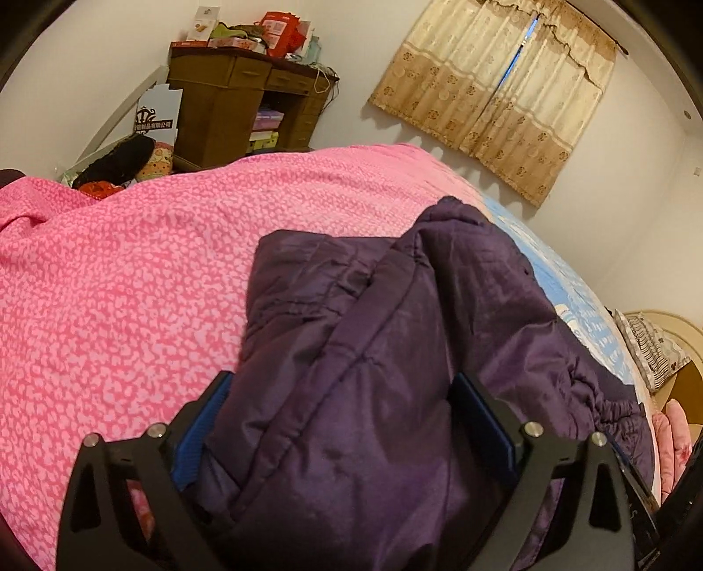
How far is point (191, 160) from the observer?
1.084 meters

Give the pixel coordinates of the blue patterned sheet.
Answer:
[584, 307]

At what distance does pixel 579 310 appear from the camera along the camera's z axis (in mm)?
470

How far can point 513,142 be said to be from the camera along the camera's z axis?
1348 millimetres

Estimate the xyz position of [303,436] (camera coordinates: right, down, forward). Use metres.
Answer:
(-0.013, 0.040, 0.072)

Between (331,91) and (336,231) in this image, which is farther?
(331,91)

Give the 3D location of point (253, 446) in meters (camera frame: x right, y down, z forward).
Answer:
(-0.029, 0.045, 0.072)

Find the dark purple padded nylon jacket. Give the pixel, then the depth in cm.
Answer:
(395,351), 9.7 cm

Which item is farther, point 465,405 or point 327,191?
point 327,191

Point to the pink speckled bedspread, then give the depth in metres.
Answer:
[123, 307], 0.097 metres

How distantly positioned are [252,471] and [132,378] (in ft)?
0.215

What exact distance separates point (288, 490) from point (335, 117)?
88.17 inches

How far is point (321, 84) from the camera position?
141.3 cm

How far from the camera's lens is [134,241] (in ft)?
0.399

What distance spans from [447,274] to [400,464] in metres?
0.092

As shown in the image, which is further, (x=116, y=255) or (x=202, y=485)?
(x=116, y=255)

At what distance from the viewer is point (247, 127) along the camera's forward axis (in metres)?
1.152

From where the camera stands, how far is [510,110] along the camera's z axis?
1240mm

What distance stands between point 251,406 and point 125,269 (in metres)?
0.106

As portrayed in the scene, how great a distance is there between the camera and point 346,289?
0.381 feet
